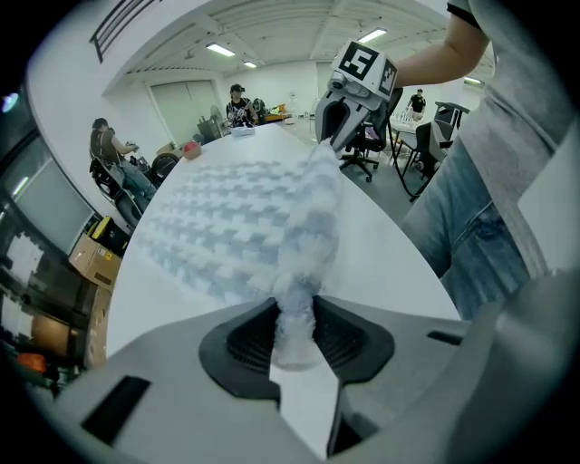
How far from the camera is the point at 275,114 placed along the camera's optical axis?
16.107 ft

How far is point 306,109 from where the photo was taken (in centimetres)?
483.8

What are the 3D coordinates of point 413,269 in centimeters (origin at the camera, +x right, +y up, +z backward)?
(15.6, -5.1, -13.7)

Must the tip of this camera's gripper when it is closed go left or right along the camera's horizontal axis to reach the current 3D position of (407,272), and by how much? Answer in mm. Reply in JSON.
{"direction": "right", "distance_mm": 136}

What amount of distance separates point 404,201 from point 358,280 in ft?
5.226

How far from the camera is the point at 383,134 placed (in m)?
1.068

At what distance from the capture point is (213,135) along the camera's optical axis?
11.291 ft

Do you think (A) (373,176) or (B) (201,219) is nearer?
(B) (201,219)

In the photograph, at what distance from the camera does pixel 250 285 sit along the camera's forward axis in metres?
0.141

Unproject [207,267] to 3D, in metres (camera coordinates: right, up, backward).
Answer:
(-0.113, -0.051, -0.164)

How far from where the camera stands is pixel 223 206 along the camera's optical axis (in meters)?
0.238

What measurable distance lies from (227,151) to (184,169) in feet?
0.696

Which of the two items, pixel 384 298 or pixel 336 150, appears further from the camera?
pixel 336 150

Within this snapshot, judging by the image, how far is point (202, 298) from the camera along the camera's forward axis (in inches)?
5.53

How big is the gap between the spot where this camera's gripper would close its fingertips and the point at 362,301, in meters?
0.073

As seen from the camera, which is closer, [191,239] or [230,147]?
[191,239]

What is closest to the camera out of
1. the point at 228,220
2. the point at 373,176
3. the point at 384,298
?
the point at 384,298

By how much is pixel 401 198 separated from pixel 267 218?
163.5cm

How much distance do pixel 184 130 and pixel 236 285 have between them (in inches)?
192.33

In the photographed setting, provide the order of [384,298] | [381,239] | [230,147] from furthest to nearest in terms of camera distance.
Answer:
[230,147]
[381,239]
[384,298]

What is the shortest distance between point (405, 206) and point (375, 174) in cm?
56.9

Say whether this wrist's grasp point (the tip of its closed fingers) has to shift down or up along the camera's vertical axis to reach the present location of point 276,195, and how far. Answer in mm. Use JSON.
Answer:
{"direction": "up", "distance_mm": 114}

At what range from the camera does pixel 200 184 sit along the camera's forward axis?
0.319 m

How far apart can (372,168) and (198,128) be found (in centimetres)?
496.5

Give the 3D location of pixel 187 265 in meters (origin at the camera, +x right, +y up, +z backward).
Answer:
(-0.154, -0.053, -0.170)

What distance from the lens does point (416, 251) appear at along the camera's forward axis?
0.150 m

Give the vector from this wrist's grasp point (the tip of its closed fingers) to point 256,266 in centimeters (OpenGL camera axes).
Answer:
(-4.9, 1.1, -4.2)
